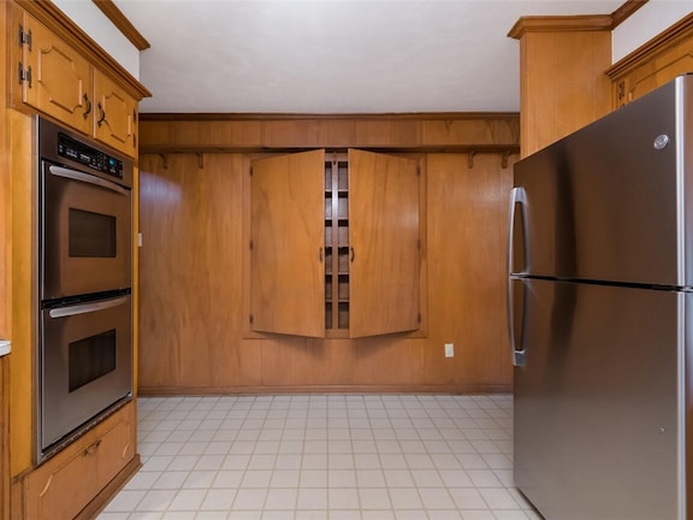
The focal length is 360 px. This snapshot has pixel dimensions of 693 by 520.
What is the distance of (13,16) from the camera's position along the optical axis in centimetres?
130

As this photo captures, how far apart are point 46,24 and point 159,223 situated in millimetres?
2016

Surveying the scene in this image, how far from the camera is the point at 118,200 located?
184 cm

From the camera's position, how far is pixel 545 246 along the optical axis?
4.93 ft

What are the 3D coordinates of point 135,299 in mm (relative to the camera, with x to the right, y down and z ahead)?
(-1173, 218, 2025)

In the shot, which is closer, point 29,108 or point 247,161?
point 29,108

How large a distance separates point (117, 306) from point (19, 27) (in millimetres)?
1186

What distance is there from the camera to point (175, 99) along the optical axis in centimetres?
279

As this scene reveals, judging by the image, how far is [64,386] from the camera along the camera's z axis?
147 cm

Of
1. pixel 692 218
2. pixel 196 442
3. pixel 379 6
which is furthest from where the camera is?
pixel 196 442

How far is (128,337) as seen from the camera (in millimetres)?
1947

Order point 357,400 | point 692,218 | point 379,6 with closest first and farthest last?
point 692,218 < point 379,6 < point 357,400

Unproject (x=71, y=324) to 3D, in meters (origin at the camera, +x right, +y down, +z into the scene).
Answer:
(-1.13, 0.27, 1.50)

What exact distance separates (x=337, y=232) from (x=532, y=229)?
5.83 feet

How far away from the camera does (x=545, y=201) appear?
1503 mm

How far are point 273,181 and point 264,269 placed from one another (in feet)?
2.48

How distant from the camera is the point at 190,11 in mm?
1775

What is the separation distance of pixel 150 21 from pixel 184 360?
2588 millimetres

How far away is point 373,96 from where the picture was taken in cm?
277

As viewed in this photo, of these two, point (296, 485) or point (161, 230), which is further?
point (161, 230)

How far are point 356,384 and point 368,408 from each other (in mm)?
350

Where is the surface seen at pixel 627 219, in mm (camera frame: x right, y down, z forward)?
(853, -122, 1106)

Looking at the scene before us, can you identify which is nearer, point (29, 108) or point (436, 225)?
point (29, 108)
